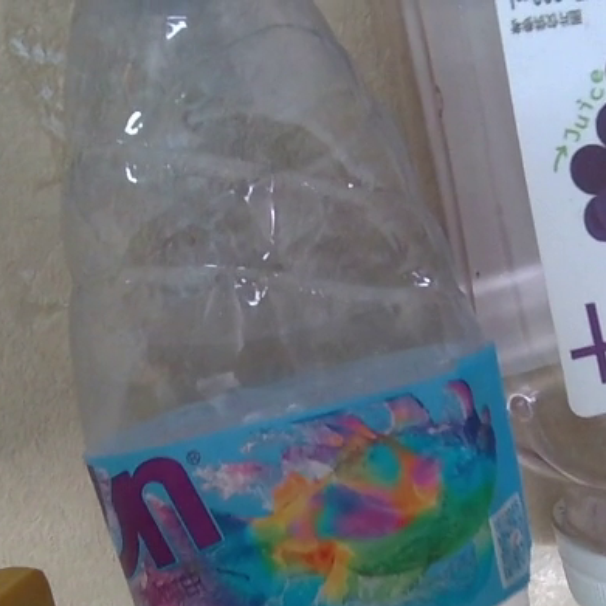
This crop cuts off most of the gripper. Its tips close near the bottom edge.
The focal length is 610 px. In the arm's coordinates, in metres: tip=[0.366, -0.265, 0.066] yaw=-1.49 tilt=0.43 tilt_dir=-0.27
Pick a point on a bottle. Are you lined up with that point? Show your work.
Bottle: pixel (303, 465)
Where the gripper would land: (335, 588)
Gap right in the image ≈ -0.005 m
Gap up in the image ≈ 0.020 m
Image right, in the arm's axes = (cos(yaw), sin(yaw)) = (cos(-1.49), sin(-1.49)) = (0.081, -0.997)
Image up, in the arm's axes = (-sin(yaw), cos(yaw)) = (0.997, 0.081)
Move = gap right × image right + gap up × image up = -0.005 × (0.081, -0.997) + 0.020 × (0.997, 0.081) = (0.020, 0.007) m
Target = tip + move = (0.366, -0.265) + (0.020, 0.007) = (0.386, -0.258) m
Distance to move = √(0.020² + 0.007²) = 0.021 m
Lined up (within 0.02 m)? 0.021 ≥ 0.02, so no
